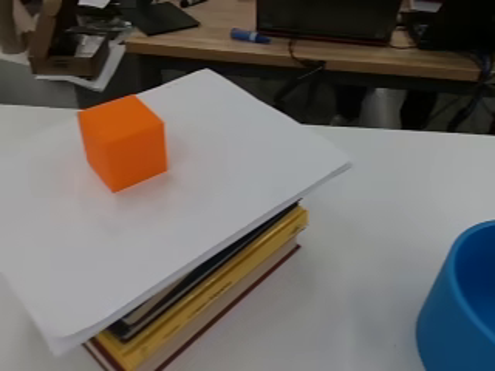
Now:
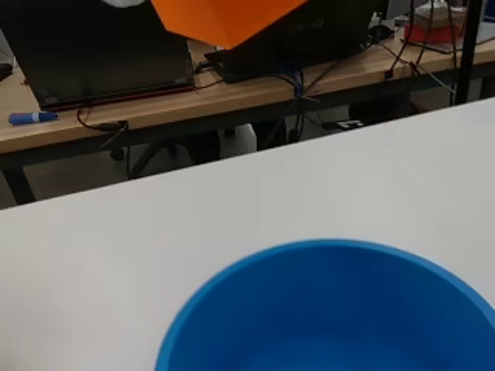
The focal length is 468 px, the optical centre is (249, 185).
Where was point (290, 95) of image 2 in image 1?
[473, 77]
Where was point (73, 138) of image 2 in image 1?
[278, 64]
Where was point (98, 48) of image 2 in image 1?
out of view
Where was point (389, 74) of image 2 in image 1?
out of view
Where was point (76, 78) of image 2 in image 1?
[294, 12]
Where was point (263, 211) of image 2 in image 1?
[469, 183]
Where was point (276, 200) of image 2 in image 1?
[479, 178]
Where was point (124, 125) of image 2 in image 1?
[322, 65]
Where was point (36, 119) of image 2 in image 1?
[252, 39]
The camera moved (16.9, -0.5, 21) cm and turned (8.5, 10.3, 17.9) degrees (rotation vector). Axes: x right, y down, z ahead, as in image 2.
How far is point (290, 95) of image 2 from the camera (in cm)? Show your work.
In image 1: (473, 77)
Lens distortion: small
Without the rotation = (473, 77) rotated by (-8.5, -10.3, -17.9) degrees = (344, 106)
Disparity in x = 344 − 290 = 54 px
Pixels from centre = 344 − 249 = 95 px
Depth = (focal length × move right − pixels from centre × move ahead) ÷ disparity = (468 × 16.9 − 95 × 21) ÷ 54 = (7909.2 − 1995) ÷ 54 = 5914.2 ÷ 54 = 109.5 cm
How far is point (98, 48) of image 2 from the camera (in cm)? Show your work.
In image 1: out of view, so can't triangulate
Depth ≈ 104.6 cm
